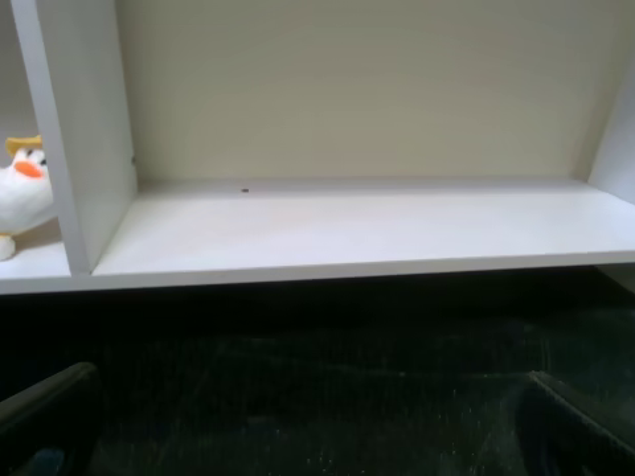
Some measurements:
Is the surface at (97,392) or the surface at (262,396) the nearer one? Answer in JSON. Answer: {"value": "surface at (97,392)"}
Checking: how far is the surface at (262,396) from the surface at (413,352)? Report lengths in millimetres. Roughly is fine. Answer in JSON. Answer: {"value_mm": 133}
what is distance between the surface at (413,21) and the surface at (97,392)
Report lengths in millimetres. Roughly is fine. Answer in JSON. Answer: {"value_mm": 455}
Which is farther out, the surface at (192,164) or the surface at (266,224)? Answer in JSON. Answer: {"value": "surface at (192,164)"}
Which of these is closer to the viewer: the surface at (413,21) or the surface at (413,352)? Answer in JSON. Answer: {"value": "surface at (413,352)"}
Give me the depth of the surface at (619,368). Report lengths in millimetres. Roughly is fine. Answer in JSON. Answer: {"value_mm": 363}
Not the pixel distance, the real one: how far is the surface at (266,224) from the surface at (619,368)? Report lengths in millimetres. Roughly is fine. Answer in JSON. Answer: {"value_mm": 322}
